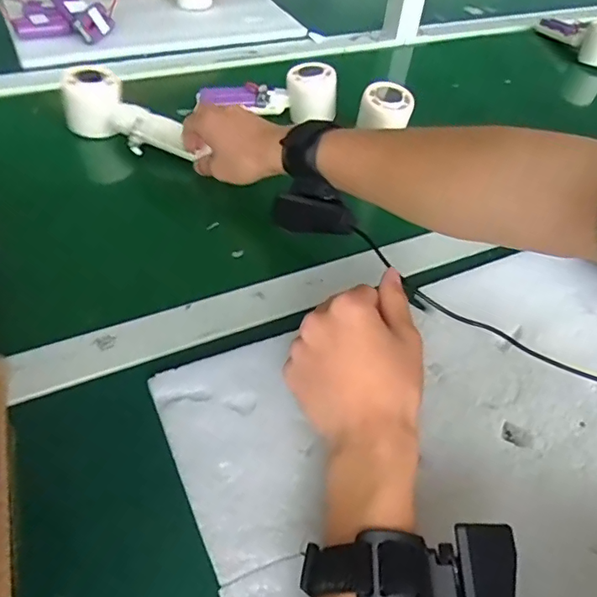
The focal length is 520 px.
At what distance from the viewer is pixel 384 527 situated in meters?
0.242

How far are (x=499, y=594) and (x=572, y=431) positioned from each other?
0.503 ft

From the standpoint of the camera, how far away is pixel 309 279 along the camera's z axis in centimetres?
44.0

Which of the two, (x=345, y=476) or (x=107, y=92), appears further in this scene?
(x=107, y=92)

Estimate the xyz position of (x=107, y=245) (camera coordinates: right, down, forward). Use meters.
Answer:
(-0.239, -0.066, 0.647)

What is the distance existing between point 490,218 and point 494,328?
96 mm

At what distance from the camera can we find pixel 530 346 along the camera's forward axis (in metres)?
0.386

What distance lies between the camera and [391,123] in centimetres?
56.0

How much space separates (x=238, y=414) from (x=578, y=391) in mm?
242

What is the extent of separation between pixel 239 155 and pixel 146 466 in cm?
27.3

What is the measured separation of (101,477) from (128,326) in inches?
4.51

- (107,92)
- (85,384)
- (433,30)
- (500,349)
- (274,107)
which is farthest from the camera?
(433,30)

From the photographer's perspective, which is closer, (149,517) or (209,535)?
(209,535)

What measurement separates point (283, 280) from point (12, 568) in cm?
26.9

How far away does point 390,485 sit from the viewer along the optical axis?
25.5cm

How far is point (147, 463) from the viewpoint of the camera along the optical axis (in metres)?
0.327

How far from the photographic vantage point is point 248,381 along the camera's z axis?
34.8cm

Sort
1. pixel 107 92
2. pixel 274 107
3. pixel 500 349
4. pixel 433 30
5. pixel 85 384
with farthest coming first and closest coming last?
pixel 433 30 → pixel 274 107 → pixel 107 92 → pixel 500 349 → pixel 85 384

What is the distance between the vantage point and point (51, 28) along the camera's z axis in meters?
0.685

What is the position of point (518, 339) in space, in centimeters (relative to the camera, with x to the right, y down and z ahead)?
(16.7, 3.1, 39.3)

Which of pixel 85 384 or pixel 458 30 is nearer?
pixel 85 384

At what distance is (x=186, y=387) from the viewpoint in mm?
341

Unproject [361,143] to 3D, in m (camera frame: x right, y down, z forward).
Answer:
(0.047, -0.116, 0.391)
